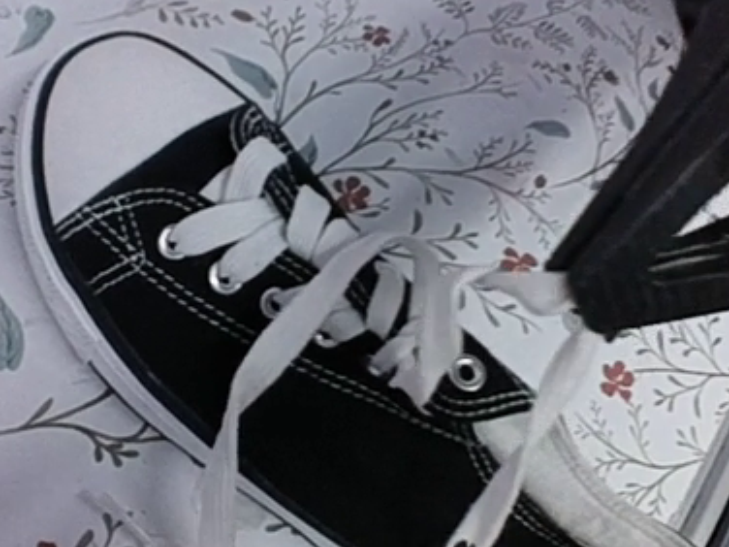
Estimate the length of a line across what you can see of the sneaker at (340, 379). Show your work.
Real size ≈ 8.5 cm
Edge pixels: (266, 503), (421, 244)
Size in the image = √((421 - 266)² + (503 - 244)²) = 302 px
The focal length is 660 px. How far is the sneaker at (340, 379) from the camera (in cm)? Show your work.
Distance from the camera = focal length · real size / size in the image = 660 · 8.5 / 302 = 18.6 cm
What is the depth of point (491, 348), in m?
0.244
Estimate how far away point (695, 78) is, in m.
0.124
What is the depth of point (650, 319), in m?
0.123
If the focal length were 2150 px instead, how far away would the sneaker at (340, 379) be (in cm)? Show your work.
Distance from the camera = focal length · real size / size in the image = 2150 · 8.5 / 302 = 60.5 cm
